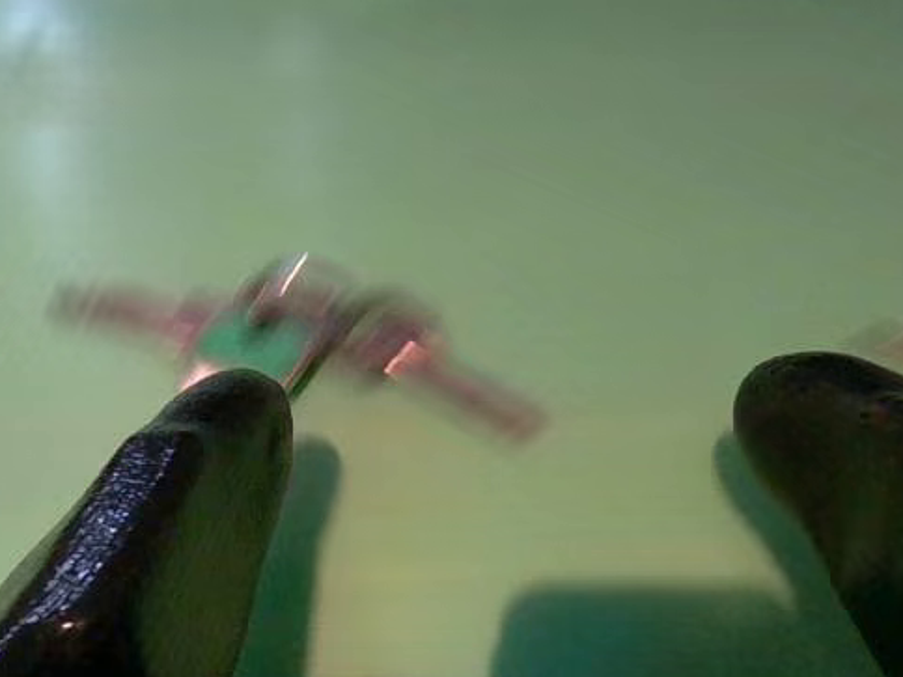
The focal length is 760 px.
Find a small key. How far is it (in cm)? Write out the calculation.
Position in the image: (394, 342)
Endpoints: (357, 323), (519, 395)
Size in the image = sqrt((519 - 357)^2 + (395 - 323)^2) = 177 px
Real size: about 3.7 cm
Depth = focal length * real size / size in the image = 760 * 3.7 / 177 = 15.9 cm
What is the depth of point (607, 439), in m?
0.138
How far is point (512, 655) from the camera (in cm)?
11.0
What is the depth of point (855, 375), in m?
0.089
